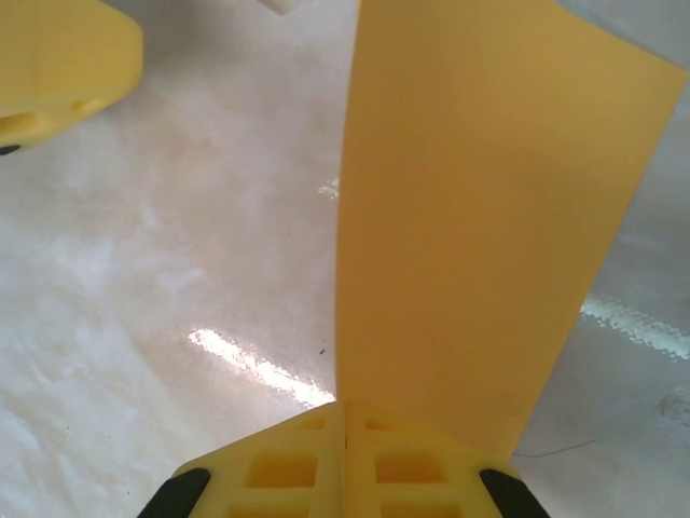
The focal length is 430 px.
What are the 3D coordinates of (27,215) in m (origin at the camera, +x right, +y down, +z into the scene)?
(-0.100, -0.015, 0.132)

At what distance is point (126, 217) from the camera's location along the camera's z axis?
0.124 meters

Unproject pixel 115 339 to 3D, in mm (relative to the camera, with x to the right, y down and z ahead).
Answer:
(-71, 23, 130)

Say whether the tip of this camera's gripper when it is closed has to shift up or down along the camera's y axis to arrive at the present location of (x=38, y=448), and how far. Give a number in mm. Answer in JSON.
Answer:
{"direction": "down", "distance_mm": 27}

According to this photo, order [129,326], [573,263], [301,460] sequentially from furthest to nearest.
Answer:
1. [129,326]
2. [573,263]
3. [301,460]

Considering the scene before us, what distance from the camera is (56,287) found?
0.133 m

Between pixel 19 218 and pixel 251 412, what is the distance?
3.77 inches

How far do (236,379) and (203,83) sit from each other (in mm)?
83

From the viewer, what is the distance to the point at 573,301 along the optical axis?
0.328 feet

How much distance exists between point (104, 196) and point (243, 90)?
0.053 m

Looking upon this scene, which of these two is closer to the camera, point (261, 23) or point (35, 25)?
point (35, 25)

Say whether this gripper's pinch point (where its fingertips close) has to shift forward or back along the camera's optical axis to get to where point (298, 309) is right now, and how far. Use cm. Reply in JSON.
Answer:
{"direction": "forward", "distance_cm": 2.2}

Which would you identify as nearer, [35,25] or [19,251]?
[35,25]

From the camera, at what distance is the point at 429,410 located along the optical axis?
4.32 inches

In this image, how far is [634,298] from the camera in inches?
3.82

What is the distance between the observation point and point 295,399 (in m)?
0.119

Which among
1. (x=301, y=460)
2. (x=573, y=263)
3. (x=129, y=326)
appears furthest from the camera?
(x=129, y=326)

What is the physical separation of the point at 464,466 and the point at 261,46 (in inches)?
4.16

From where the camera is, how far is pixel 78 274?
13.0cm

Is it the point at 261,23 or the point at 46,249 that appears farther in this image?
the point at 46,249

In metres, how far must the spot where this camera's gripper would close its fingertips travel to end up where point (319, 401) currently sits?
0.025

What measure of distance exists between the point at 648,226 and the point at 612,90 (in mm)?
31

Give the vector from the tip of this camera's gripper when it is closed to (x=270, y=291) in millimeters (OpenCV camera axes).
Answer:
(-21, -28, 23)

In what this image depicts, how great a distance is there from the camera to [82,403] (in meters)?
0.136

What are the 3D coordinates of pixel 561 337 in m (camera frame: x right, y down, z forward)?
(0.052, 0.018, 0.102)

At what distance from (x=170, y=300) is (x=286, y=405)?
0.045 meters

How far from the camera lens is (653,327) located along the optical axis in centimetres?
9.7
